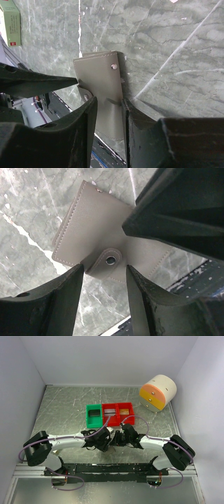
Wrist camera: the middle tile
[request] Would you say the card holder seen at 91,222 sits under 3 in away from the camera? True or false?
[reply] false
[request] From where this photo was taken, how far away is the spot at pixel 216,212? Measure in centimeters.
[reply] Approximately 7.4 cm.
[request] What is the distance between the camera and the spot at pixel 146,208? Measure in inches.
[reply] Depth: 3.7 in.
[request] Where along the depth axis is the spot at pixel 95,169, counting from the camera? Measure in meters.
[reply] Roughly 0.138 m from the viewpoint.
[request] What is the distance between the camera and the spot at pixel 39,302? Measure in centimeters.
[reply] The depth is 6.0 cm.
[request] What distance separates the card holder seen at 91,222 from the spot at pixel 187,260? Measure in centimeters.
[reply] 13.8 cm
